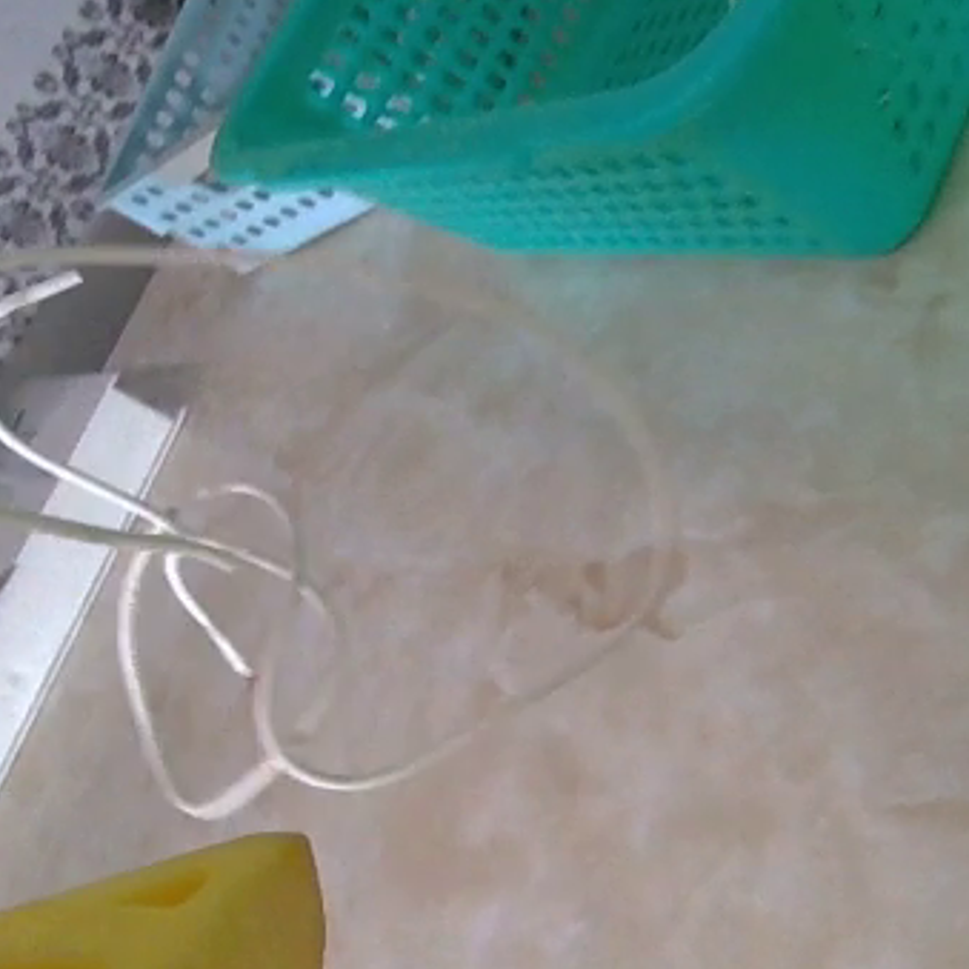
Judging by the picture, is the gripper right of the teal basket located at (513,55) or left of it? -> right
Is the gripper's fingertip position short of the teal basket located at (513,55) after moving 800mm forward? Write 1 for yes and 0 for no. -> 0
